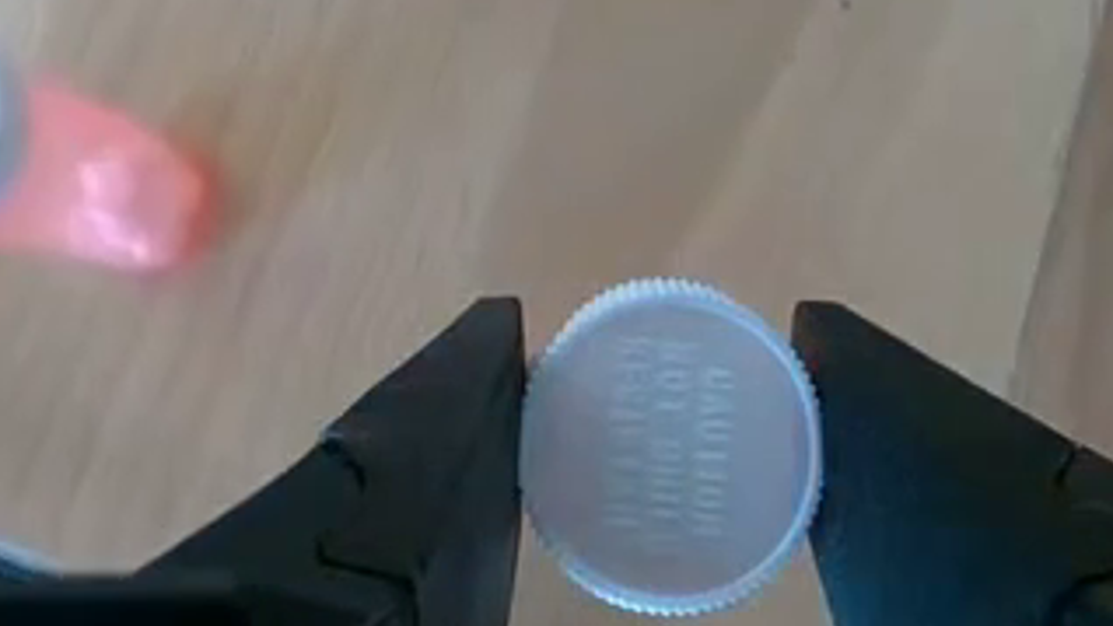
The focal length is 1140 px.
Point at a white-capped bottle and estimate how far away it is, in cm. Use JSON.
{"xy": [666, 445], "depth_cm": 9.2}
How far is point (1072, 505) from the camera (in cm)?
6.6
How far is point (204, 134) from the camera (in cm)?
18.7
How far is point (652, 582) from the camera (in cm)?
9.1
